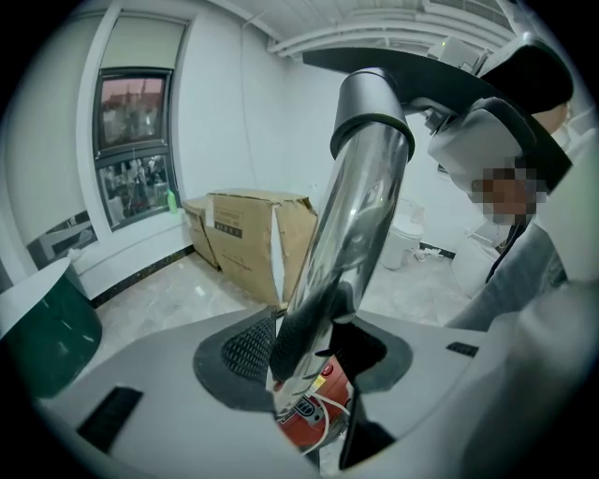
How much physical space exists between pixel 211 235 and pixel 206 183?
2.468 ft

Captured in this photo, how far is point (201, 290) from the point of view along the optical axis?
2.929 ft

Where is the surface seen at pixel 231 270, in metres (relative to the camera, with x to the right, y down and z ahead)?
(-0.472, 0.230, 0.880)

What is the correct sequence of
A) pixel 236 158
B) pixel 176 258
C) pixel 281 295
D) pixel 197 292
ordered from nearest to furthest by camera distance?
pixel 281 295 < pixel 197 292 < pixel 176 258 < pixel 236 158

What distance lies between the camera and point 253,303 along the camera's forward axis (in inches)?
34.20

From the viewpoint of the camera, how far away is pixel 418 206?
1.096 meters

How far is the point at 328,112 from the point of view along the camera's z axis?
150.1cm

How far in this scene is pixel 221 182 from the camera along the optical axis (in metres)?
1.338

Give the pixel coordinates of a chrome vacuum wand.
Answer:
(356, 214)

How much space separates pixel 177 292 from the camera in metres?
0.829

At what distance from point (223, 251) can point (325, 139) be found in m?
1.836

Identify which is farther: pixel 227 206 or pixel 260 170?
pixel 260 170

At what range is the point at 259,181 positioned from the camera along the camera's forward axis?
1780 mm

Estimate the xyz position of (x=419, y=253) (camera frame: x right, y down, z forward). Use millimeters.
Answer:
(1422, 198, 1405)

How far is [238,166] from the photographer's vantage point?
4.742ft

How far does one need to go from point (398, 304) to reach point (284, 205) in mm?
1068

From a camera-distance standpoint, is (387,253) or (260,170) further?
(260,170)

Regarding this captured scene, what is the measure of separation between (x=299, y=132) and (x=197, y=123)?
135.7 centimetres
